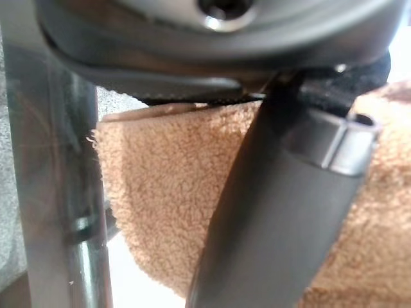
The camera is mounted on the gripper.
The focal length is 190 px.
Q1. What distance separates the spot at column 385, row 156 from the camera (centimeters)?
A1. about 6.9 centimetres

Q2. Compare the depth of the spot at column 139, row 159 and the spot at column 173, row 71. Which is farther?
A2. the spot at column 139, row 159

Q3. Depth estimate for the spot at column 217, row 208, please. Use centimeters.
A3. about 7.4 centimetres

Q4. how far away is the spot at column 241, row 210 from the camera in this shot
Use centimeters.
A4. about 6.4 centimetres

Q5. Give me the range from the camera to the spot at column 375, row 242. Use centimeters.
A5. about 7.0 centimetres

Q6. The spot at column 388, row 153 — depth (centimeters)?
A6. about 6.9 centimetres

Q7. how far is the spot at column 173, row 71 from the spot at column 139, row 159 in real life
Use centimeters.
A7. about 4.8 centimetres

